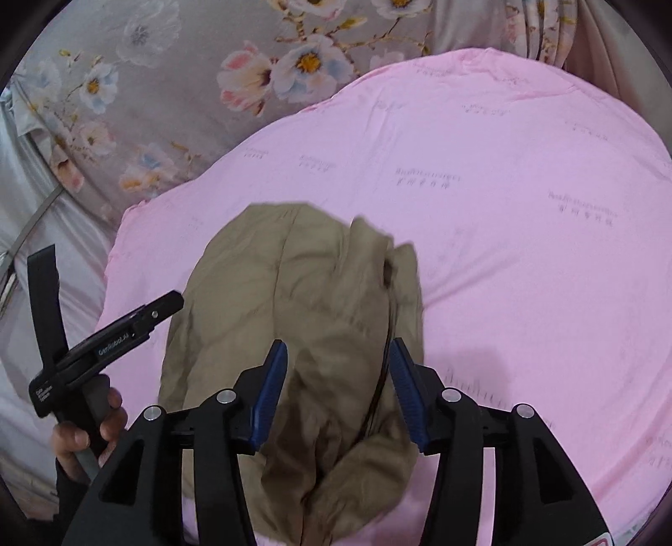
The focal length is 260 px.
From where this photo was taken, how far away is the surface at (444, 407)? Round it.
0.07 meters
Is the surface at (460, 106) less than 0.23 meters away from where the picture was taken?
no
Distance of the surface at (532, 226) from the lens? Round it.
0.21 meters
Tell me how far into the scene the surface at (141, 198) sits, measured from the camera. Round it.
0.76 meters
